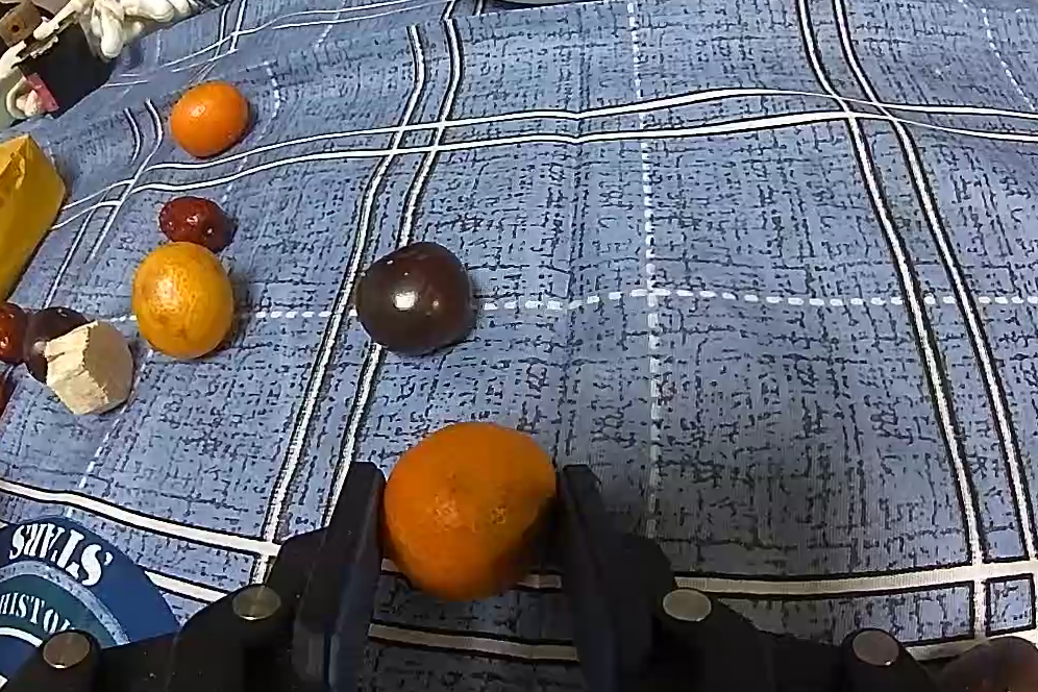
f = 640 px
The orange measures three centimetres across.
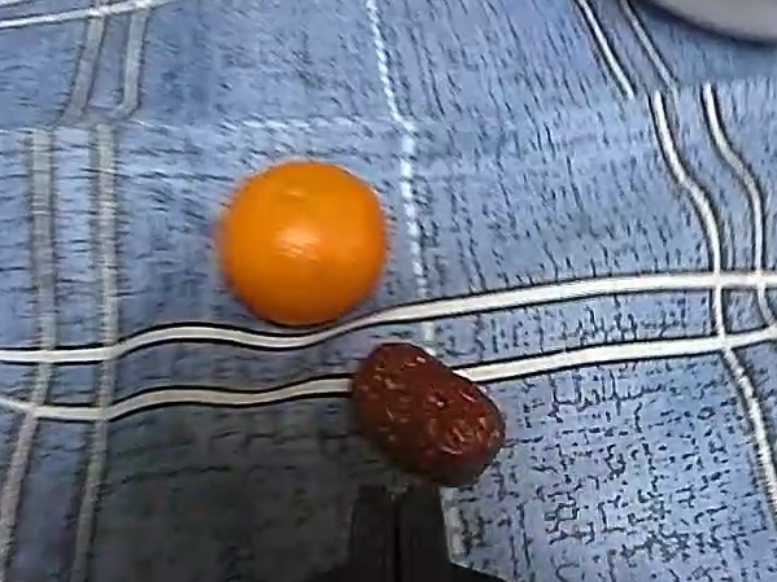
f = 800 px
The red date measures two centimetres across.
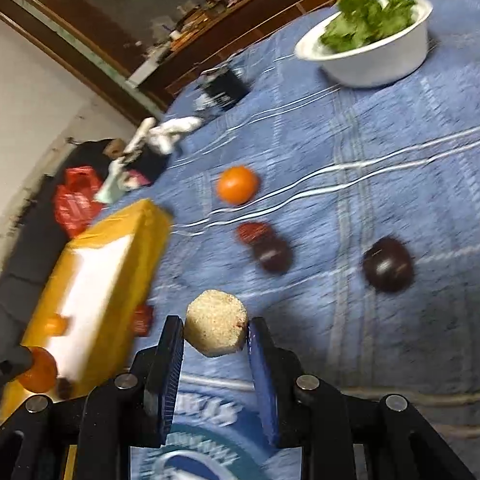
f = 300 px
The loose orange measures four centimetres across.
